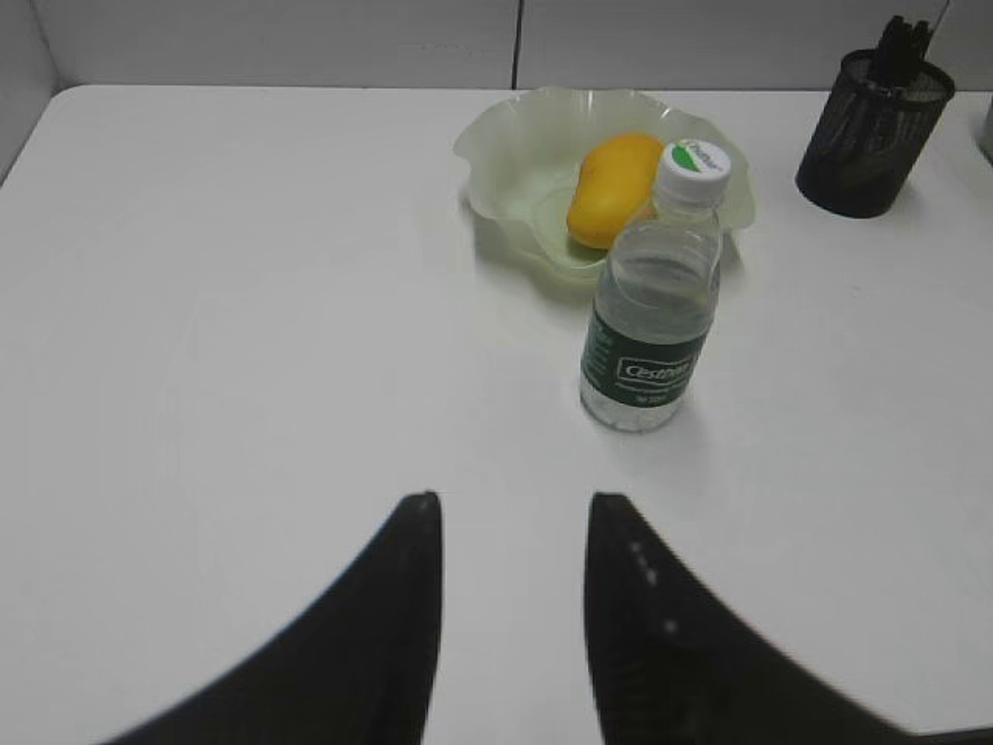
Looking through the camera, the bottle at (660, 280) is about 36.4 cm away.
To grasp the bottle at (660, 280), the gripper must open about 5.7 cm.
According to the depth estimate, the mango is 53.5 cm from the camera.
